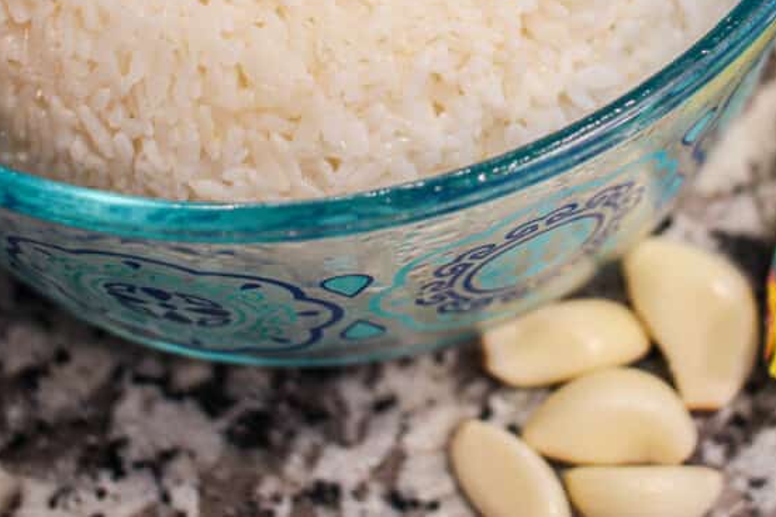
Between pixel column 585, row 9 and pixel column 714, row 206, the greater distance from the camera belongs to pixel column 714, row 206.
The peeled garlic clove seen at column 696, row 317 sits 0.418 meters from the camera.
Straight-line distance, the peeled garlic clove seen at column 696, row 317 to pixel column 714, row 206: 0.031 meters.
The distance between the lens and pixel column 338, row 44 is 0.374 meters.
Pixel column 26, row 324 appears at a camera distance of 0.427 meters.
